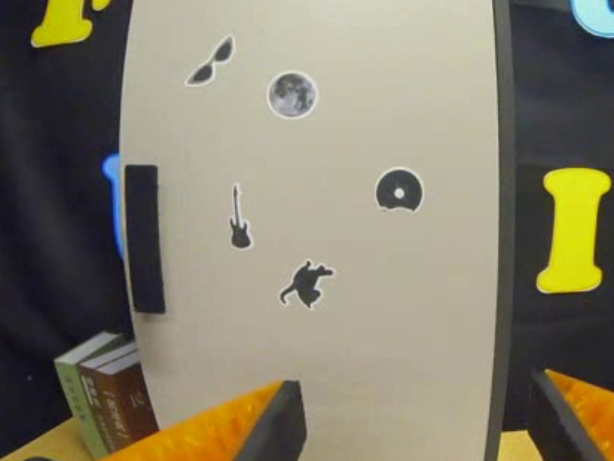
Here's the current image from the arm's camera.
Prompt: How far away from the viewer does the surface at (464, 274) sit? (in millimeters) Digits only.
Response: 184

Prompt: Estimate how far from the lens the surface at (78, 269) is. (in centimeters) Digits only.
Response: 46.4

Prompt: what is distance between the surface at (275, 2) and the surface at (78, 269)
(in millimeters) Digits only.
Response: 403

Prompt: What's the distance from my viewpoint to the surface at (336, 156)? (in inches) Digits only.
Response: 7.0

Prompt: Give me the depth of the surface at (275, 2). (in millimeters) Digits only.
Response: 168

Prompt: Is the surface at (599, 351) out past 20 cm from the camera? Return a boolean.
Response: True

